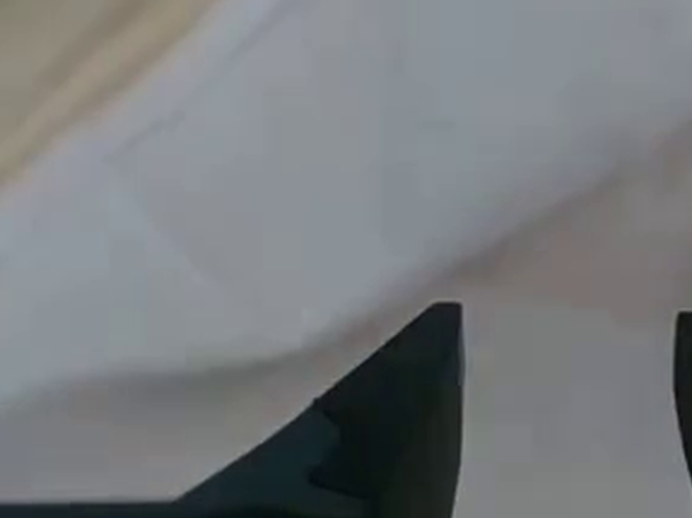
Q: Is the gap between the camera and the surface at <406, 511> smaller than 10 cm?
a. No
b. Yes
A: b
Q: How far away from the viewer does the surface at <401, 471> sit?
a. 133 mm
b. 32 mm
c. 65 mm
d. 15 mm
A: c
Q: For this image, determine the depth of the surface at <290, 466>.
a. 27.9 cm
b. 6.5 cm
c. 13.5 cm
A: b
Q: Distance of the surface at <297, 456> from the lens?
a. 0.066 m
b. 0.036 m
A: a
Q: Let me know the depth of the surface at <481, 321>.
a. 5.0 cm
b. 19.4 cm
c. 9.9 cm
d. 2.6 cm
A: b
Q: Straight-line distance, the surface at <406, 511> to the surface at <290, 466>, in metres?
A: 0.011 m
